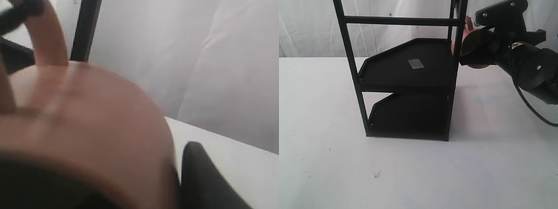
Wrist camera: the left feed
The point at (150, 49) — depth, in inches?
approximately 22.8 in
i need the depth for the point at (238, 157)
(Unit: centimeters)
approximately 50.3 cm
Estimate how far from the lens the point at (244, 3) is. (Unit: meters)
approximately 0.497 m
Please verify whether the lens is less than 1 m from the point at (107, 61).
yes
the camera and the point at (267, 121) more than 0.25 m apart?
yes
